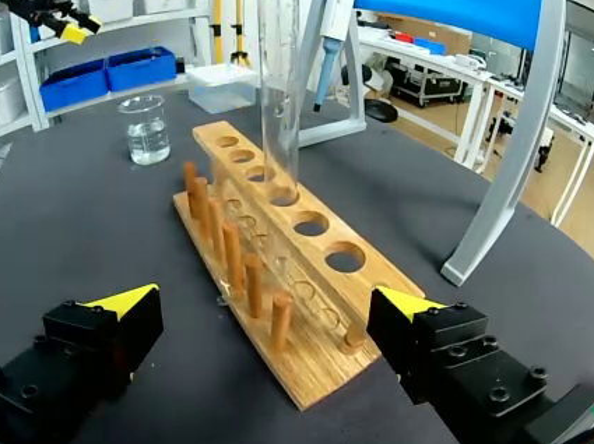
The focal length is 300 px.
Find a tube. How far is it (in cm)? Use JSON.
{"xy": [278, 3], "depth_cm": 11.5}
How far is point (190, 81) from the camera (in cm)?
56.8
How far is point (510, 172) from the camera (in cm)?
16.8
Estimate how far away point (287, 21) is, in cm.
12.1
